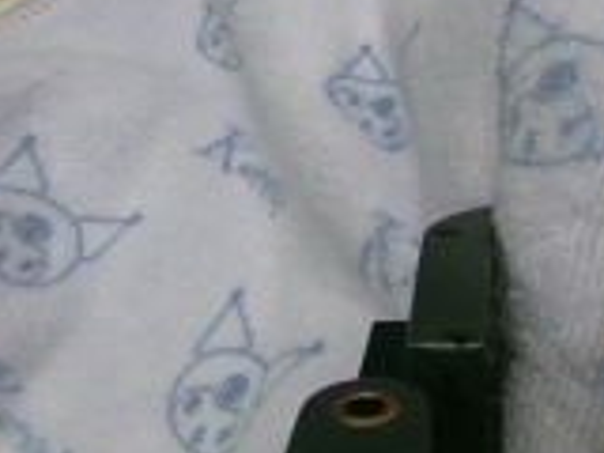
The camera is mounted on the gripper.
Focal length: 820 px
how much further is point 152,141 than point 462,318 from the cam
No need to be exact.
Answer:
8 cm
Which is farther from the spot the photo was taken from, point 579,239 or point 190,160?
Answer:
point 190,160
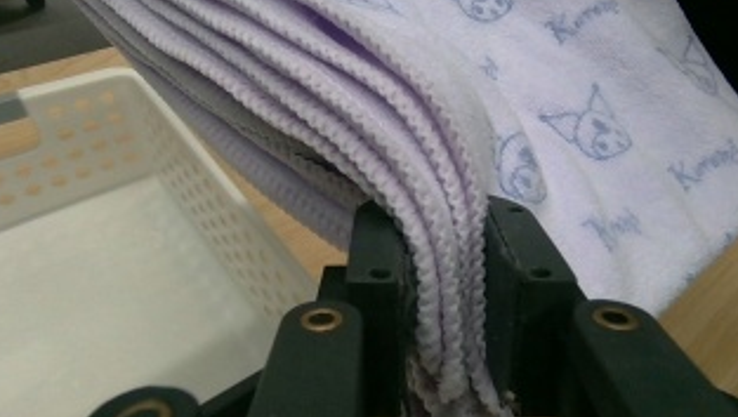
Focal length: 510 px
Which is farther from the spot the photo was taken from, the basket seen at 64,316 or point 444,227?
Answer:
the basket seen at 64,316
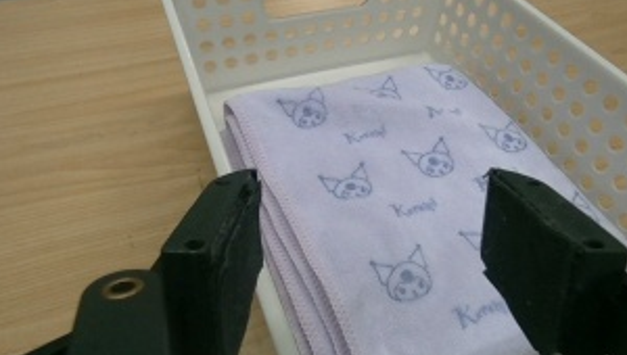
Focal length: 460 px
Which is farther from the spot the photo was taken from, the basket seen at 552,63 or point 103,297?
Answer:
the basket seen at 552,63
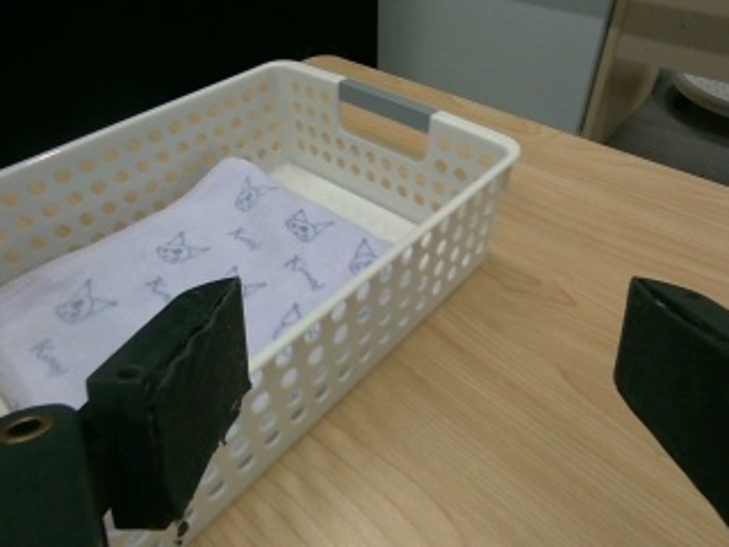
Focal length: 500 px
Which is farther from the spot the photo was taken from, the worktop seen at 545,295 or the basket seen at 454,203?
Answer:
the worktop
